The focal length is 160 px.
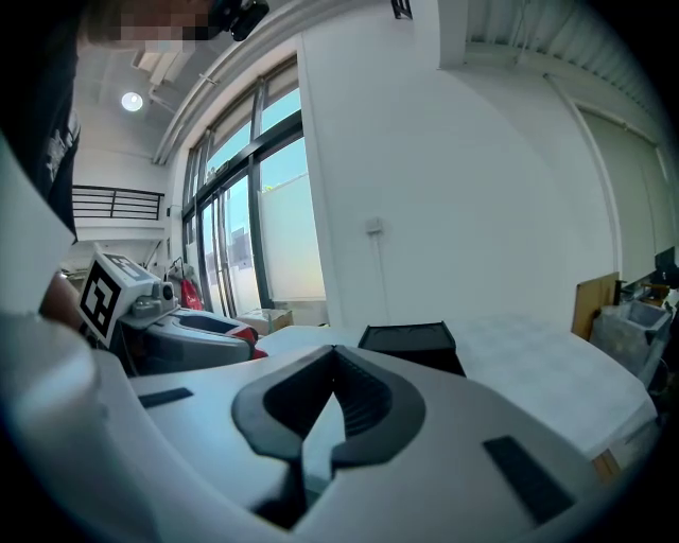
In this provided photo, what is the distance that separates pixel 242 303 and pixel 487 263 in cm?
239.9

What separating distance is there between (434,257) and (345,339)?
60.9 centimetres

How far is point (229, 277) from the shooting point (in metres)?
1.922

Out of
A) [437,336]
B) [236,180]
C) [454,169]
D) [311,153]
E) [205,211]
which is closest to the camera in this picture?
[437,336]

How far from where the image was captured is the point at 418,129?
0.715 metres

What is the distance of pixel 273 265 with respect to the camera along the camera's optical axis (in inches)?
63.85

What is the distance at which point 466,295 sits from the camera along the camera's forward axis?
2.339 ft

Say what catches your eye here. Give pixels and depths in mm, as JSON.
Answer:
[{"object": "box", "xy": [412, 342], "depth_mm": 377}]

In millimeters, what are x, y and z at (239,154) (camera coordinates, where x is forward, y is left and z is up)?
(1622, 1304, 1494)

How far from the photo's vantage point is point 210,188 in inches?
75.02

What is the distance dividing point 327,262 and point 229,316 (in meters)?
1.892

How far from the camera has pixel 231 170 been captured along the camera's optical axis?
5.594 feet

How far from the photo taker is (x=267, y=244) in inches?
63.92

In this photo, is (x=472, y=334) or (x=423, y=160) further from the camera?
(x=423, y=160)

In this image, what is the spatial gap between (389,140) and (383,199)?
0.391 meters

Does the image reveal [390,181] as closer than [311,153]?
Yes

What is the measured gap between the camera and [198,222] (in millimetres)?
2177

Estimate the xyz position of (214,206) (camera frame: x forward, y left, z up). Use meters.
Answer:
(1.950, 1.857, 0.937)
